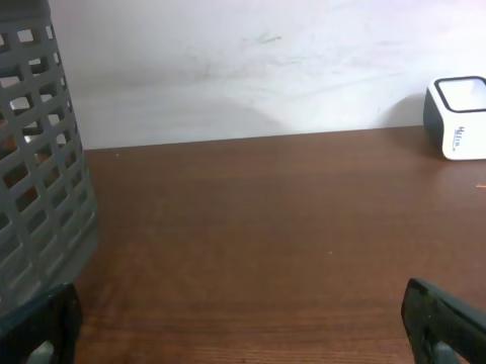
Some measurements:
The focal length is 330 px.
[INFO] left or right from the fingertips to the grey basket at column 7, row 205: left
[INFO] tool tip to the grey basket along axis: 14 cm
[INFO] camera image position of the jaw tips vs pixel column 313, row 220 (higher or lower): lower
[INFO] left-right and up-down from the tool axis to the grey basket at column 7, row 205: 18 cm to the left and 5 cm down
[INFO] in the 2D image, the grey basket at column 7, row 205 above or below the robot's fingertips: above
